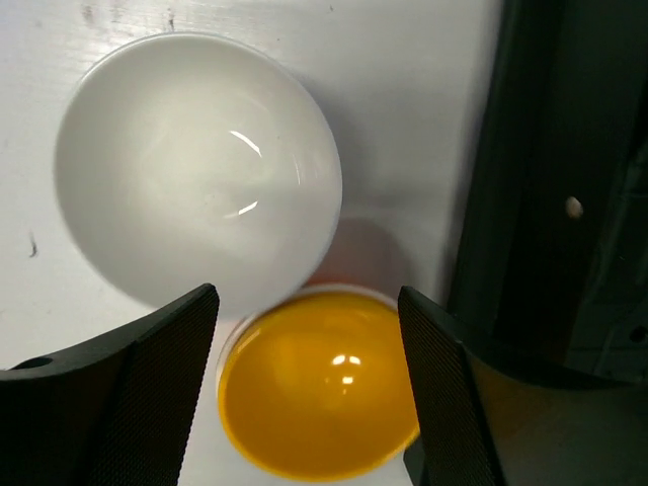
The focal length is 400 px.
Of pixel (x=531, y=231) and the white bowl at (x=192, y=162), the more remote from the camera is the white bowl at (x=192, y=162).
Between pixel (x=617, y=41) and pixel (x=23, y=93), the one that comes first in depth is pixel (x=617, y=41).
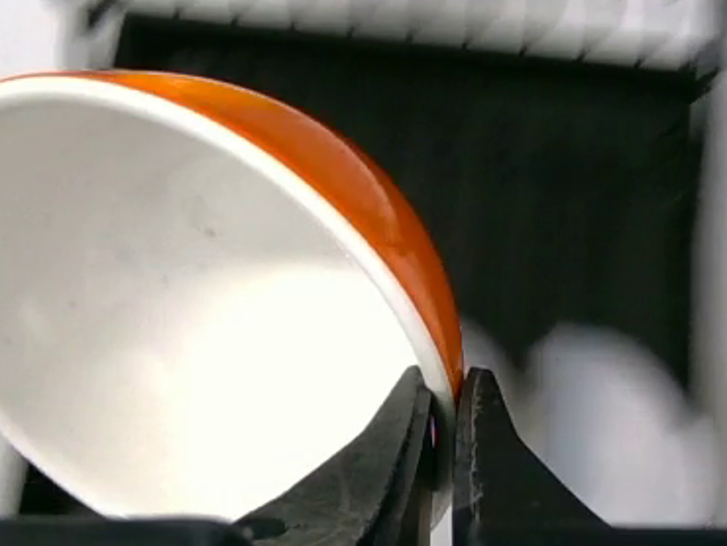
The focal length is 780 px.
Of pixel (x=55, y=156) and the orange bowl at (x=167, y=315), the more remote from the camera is the orange bowl at (x=167, y=315).
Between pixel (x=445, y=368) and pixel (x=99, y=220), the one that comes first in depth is pixel (x=445, y=368).
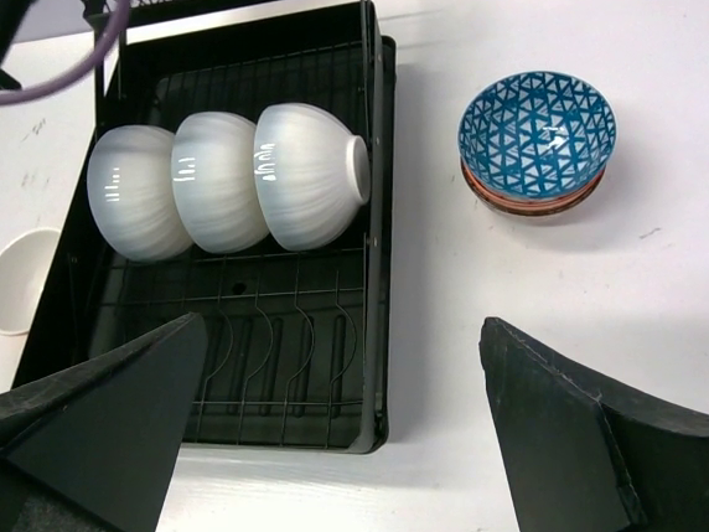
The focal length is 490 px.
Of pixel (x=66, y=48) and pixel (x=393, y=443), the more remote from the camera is pixel (x=66, y=48).
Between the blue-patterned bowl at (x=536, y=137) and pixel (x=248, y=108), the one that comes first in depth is the blue-patterned bowl at (x=536, y=137).
